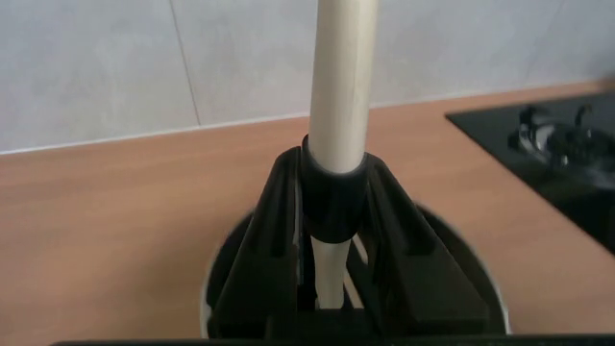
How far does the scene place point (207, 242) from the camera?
0.41 m

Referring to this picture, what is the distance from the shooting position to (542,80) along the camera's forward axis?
82.1 cm

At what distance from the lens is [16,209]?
1.412 ft

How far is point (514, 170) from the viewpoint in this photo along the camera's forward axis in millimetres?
592

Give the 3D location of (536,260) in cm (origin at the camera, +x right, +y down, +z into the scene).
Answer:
(32.3, 11.7, 43.0)

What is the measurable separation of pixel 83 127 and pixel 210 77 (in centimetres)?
27.5

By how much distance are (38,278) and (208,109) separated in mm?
428

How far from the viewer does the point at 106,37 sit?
53.3 cm

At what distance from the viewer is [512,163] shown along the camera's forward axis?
23.98 inches

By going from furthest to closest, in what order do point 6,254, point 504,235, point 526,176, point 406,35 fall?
point 406,35, point 526,176, point 504,235, point 6,254

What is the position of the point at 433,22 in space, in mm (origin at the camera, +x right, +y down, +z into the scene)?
(290, -353, 702)

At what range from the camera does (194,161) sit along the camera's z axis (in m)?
0.54

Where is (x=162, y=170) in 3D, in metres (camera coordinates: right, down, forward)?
(-0.241, -0.011, 0.519)

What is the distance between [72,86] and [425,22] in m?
0.74

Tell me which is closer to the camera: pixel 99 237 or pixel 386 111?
pixel 99 237

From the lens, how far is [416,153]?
623 millimetres

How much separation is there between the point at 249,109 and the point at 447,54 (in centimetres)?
51.8

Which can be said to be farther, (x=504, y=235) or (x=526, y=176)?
(x=526, y=176)

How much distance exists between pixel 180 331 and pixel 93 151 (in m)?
0.39

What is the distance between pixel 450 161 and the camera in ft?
2.00

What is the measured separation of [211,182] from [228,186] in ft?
0.10

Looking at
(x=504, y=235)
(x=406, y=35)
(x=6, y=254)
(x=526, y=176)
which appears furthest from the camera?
(x=406, y=35)

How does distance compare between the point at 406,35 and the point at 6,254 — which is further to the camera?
the point at 406,35
